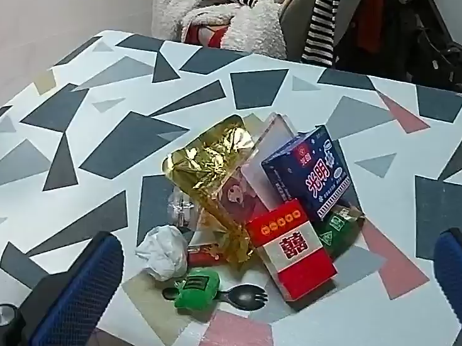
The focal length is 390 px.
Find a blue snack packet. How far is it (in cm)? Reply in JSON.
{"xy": [308, 171], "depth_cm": 39.4}
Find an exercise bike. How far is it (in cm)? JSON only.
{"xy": [410, 15], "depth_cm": 123.5}
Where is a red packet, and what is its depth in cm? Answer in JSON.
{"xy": [287, 245], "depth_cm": 35.9}
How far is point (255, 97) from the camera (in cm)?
66.2
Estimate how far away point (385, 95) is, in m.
0.681
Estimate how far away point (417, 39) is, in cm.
124.4
